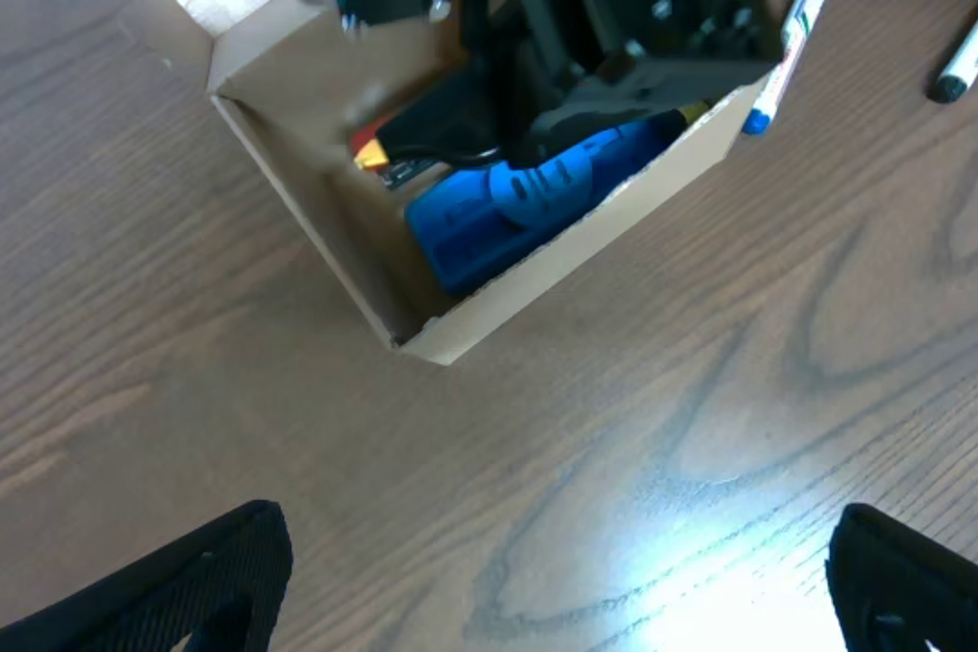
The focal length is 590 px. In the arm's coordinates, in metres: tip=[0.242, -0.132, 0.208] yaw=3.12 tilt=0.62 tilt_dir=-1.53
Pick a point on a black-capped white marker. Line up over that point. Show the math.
Black-capped white marker: pixel (966, 66)
Where the gripper would land: (570, 458)
Offset right in the image ≈ 0.213 m
Offset up in the image ≈ 0.208 m
Image right, in the arm's axes = (cos(yaw), sin(yaw)) = (cos(3.12), sin(3.12)) = (-1.000, 0.022)
Image up, in the arm's axes = (-sin(yaw), cos(yaw)) = (-0.022, -1.000)
Move = offset right × image right + offset up × image up = 0.213 × (-1.000, 0.022) + 0.208 × (-0.022, -1.000) = (-0.218, -0.203) m
Goal = tip + move = (0.242, -0.132) + (-0.218, -0.203) = (0.024, -0.335) m
Length of the move = √((-0.218)² + (-0.203)²) = 0.298 m
Lined up already (within 0.02 m)? 0.298 ≥ 0.02, so no
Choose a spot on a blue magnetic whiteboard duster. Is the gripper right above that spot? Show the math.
Blue magnetic whiteboard duster: pixel (498, 209)
Where the gripper would land: (570, 458)
Offset right in the image ≈ -0.036 m
Offset up in the image ≈ 0.126 m
Image right, in the arm's axes = (cos(yaw), sin(yaw)) = (cos(3.12), sin(3.12)) = (-1.000, 0.022)
Image up, in the arm's axes = (-sin(yaw), cos(yaw)) = (-0.022, -1.000)
Move = offset right × image right + offset up × image up = -0.036 × (-1.000, 0.022) + 0.126 × (-0.022, -1.000) = (0.033, -0.127) m
Goal = tip + move = (0.242, -0.132) + (0.033, -0.127) = (0.275, -0.259) m
Length of the move = √(0.033² + (-0.127)²) = 0.131 m
Lined up (within 0.02 m)? 0.131 ≥ 0.02, so no
